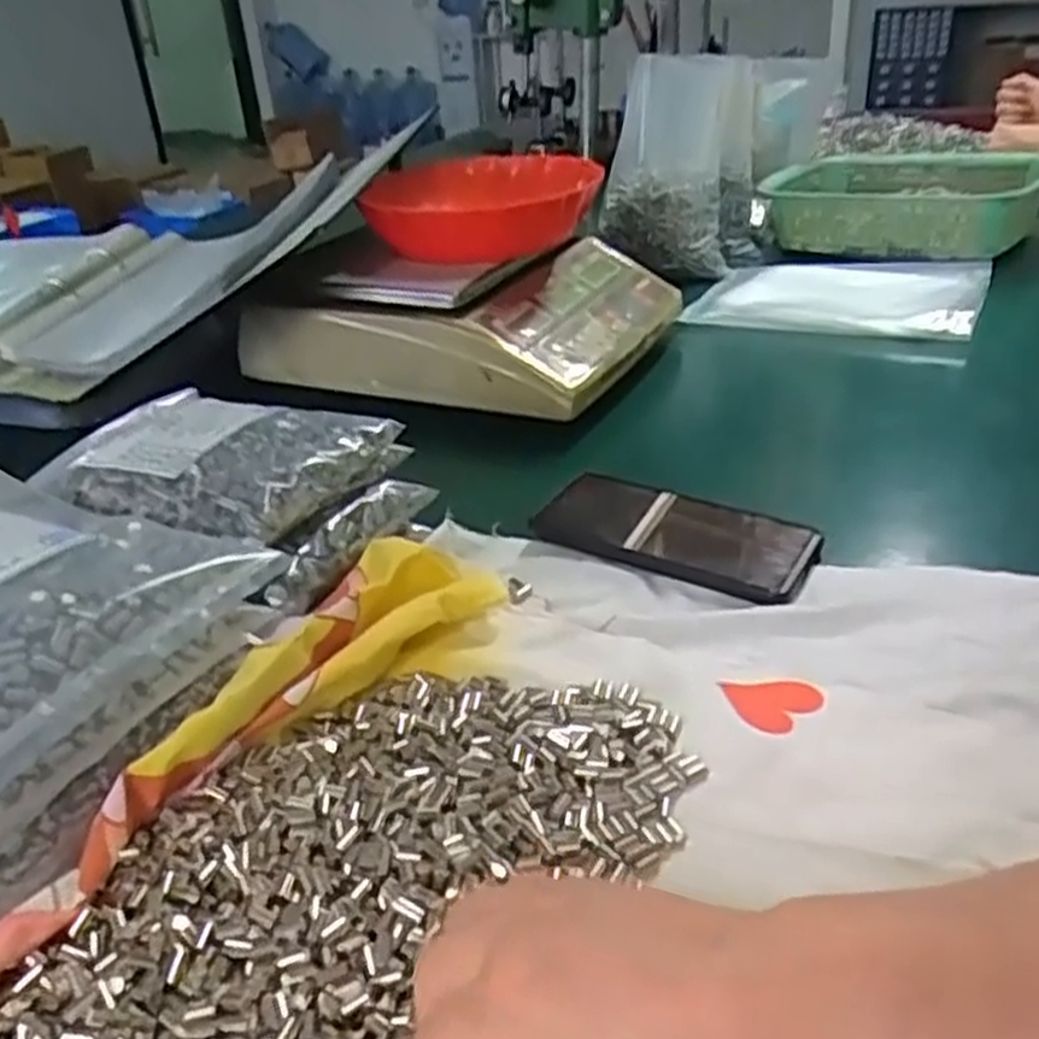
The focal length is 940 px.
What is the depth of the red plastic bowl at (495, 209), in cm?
81.9
